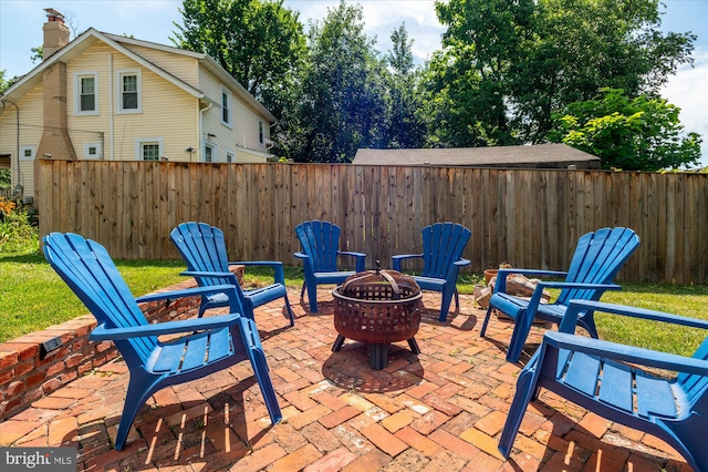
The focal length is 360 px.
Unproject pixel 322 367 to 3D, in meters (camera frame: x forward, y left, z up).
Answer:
(2.50, 0.22, -0.92)

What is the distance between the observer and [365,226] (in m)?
6.11

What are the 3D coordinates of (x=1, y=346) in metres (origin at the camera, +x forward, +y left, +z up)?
(1.91, 1.89, -0.59)

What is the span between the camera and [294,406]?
1995 mm

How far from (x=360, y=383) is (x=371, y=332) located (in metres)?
0.32

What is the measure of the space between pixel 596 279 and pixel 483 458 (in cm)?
182

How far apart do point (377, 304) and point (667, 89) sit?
77.6ft

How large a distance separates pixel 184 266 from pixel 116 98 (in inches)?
347

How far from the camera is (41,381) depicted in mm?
2051

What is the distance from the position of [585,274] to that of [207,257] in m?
3.21

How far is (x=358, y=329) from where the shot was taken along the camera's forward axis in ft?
7.80

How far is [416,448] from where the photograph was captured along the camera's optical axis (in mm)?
1654

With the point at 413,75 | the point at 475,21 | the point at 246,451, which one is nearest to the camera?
the point at 246,451

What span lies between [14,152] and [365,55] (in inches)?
587

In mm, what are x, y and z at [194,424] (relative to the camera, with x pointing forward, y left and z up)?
(1831, 821, -969)

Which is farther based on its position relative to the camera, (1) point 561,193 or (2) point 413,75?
(2) point 413,75

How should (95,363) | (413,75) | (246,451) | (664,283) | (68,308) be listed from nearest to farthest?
(246,451)
(95,363)
(68,308)
(664,283)
(413,75)

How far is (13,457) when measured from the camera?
1583 millimetres

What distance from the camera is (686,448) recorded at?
127cm

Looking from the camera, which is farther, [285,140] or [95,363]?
[285,140]

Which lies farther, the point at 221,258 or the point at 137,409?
the point at 221,258

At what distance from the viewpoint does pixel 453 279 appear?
359 cm

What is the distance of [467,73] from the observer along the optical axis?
18812 mm
